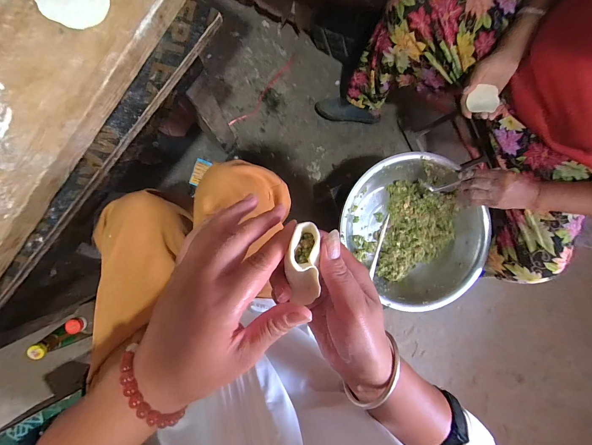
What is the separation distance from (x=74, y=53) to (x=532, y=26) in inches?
28.61

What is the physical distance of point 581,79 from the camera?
438 millimetres

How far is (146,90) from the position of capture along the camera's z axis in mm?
334

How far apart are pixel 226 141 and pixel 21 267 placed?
56.8 cm

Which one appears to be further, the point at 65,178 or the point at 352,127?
the point at 352,127

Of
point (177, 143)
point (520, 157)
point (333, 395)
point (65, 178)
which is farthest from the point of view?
point (177, 143)

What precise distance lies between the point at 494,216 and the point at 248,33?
957 millimetres

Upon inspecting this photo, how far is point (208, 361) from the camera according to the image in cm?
16.7

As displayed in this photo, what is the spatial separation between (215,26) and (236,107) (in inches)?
23.84

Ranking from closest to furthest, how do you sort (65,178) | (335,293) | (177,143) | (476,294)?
(335,293)
(65,178)
(177,143)
(476,294)

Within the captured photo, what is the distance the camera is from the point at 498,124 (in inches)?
22.77

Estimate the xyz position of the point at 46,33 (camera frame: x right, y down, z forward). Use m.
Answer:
(-0.275, -0.208, 0.294)

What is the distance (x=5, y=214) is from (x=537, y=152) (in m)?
0.90

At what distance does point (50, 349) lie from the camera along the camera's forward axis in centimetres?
62.9

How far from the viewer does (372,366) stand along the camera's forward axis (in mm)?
202

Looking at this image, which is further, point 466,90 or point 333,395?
point 466,90

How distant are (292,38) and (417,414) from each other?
1.06 m

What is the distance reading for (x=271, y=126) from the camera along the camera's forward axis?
91.5 cm

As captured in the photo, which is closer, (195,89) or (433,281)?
(195,89)

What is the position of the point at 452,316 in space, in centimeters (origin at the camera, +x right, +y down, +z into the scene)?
(57.7, 34.7, 98.5)

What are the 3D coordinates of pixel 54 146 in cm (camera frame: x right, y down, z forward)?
(-26.9, -8.4, 29.6)

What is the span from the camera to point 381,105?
88.0 cm

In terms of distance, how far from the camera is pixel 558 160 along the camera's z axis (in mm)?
536
